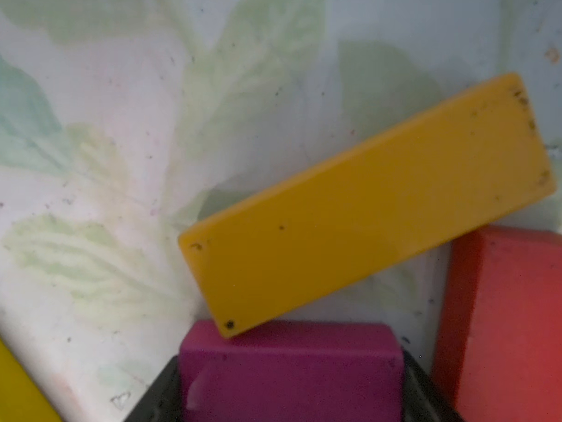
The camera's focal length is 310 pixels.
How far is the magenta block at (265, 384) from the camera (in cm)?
8.0
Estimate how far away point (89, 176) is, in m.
0.10
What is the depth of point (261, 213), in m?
0.08
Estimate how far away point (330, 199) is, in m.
0.08
